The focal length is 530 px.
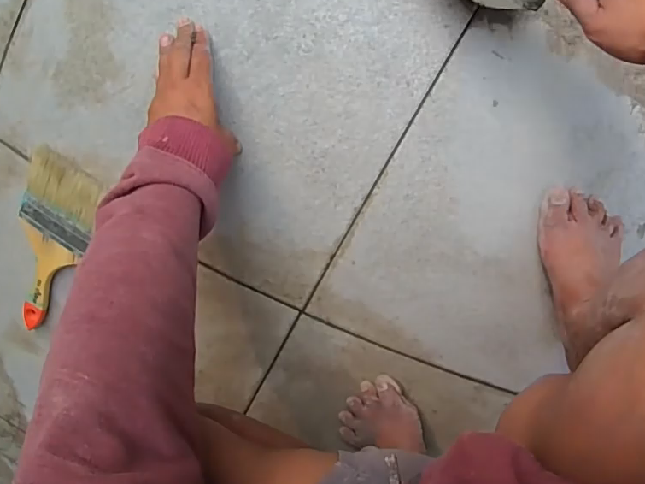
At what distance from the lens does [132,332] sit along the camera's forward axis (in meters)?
0.260

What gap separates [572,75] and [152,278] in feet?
1.348

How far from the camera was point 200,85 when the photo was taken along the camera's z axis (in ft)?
1.292

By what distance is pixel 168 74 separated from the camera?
0.403 meters

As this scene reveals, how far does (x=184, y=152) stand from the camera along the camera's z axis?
0.366 meters

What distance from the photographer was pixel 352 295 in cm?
53.1

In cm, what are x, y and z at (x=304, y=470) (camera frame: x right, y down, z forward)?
(-1.9, 16.0, 34.5)

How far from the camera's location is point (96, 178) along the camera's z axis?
0.489 metres

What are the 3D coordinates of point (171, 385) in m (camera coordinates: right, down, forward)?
(-0.083, 0.079, 0.269)

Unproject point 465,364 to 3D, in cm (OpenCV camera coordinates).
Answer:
(15.4, 14.1, 56.2)

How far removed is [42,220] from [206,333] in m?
0.209

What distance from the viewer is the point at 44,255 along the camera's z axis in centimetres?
50.1

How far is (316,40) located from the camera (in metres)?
0.436

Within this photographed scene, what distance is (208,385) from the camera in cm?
58.2
